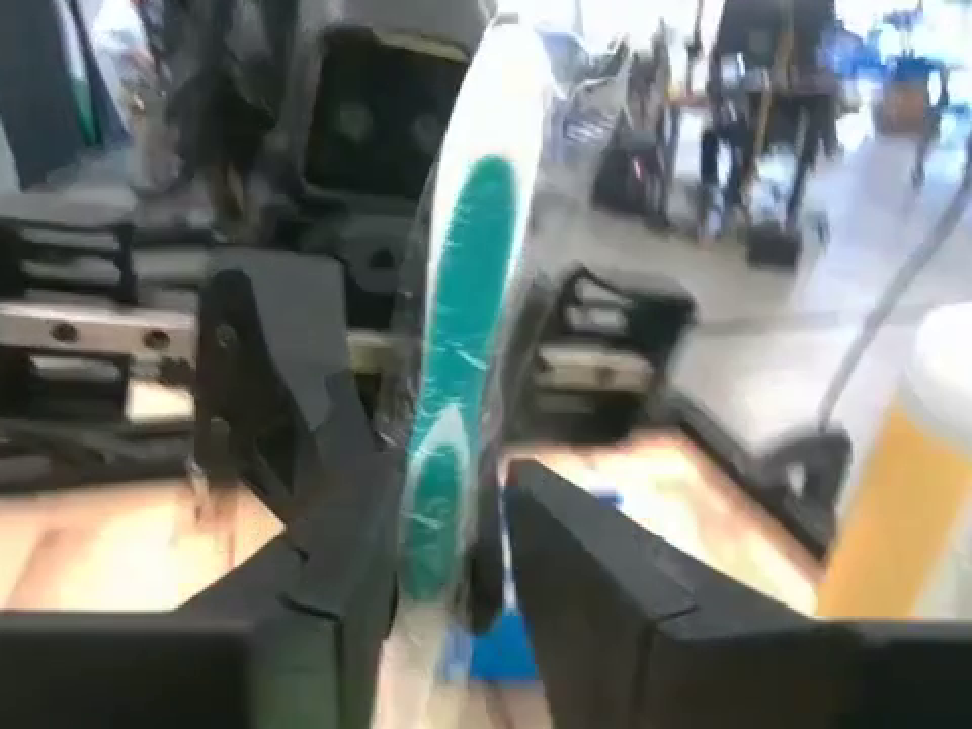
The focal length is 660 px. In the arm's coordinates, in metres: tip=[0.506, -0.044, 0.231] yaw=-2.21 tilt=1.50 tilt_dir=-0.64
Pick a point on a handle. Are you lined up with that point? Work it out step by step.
Handle: at (440, 476)
Going straight down, the gripper lands at: (462, 478)
Gap right in the image ≈ -0.004 m
Gap up in the image ≈ -0.008 m
Image right, in the arm's axes = (cos(yaw), sin(yaw)) = (cos(-2.21), sin(-2.21)) = (-0.597, -0.803)
Image up, in the arm's axes = (-sin(yaw), cos(yaw)) = (0.803, -0.597)
Move = gap right × image right + gap up × image up = -0.004 × (-0.597, -0.803) + (-0.008) × (0.803, -0.597) = (-0.004, 0.008) m
New position = tip + move = (0.506, -0.044) + (-0.004, 0.008) = (0.502, -0.036) m
Length of the move = √((-0.004)² + 0.008²) = 0.009 m
Lined up (within 0.02 m)? 0.009 < 0.02, so yes
